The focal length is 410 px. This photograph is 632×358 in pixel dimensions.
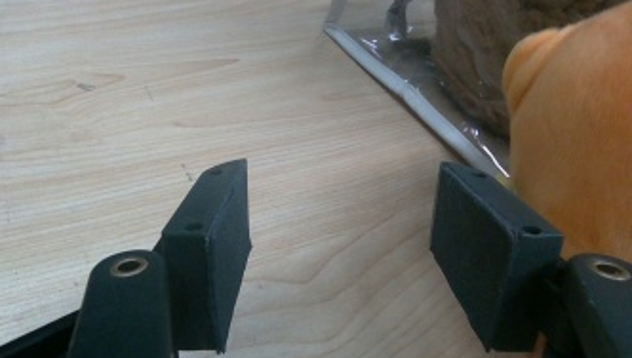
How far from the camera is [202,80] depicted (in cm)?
24.8

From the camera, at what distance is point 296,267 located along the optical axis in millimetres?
173

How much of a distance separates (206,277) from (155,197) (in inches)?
4.97

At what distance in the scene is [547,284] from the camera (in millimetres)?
77

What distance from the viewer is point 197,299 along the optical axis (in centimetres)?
7.1

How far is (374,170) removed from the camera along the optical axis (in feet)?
0.726

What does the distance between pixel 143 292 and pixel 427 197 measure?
0.176 meters

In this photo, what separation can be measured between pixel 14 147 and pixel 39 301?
8.5cm

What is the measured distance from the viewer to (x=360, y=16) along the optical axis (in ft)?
1.117

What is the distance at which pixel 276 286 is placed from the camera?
6.52 inches

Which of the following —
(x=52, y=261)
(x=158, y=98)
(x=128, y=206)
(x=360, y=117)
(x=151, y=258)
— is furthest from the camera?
(x=360, y=117)

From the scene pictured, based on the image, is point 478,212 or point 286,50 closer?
point 478,212

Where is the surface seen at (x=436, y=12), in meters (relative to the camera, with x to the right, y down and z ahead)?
(0.076, -0.105, 0.262)

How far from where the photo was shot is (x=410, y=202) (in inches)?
8.28

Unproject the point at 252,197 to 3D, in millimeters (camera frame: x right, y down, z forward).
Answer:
(-30, 9, 194)

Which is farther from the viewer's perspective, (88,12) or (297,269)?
(88,12)

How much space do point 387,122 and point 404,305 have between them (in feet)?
0.389

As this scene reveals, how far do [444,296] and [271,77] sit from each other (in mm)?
165

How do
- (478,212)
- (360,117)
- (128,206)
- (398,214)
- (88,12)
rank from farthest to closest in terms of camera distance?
(88,12), (360,117), (398,214), (128,206), (478,212)

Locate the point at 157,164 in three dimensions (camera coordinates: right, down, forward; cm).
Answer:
(-7.7, -0.7, 19.7)

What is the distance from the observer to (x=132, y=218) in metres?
0.175

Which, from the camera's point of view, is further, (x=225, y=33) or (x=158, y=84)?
(x=225, y=33)

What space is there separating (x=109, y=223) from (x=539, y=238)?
159 millimetres
